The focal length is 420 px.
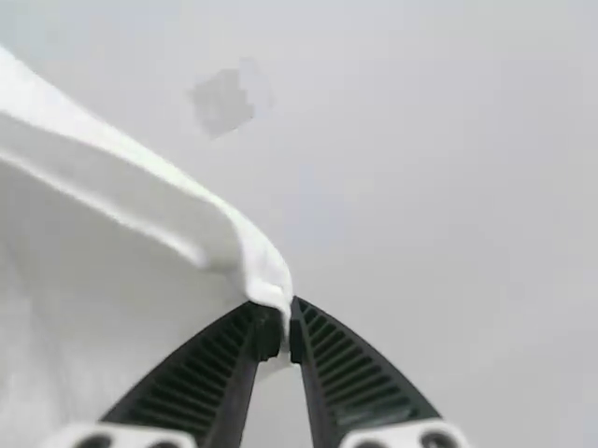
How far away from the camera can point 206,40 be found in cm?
45.2

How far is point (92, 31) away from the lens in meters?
0.439

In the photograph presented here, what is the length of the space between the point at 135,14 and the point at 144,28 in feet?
0.053

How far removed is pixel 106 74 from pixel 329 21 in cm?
24.3

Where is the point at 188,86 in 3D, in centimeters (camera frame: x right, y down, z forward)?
(-12.8, -14.8, 45.2)

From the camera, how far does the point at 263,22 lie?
450 millimetres

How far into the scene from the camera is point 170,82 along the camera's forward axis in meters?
0.454

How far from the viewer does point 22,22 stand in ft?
1.356

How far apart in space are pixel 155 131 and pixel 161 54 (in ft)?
0.271

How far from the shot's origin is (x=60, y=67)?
0.437 metres

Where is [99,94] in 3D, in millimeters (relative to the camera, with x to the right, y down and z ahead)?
(-223, -139, 451)

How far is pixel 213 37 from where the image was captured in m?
0.453

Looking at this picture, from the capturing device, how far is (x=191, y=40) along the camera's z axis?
1.486ft

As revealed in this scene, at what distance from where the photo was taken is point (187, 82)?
45.3 centimetres

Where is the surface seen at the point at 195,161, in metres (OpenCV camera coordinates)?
(-0.118, -0.067, 0.441)
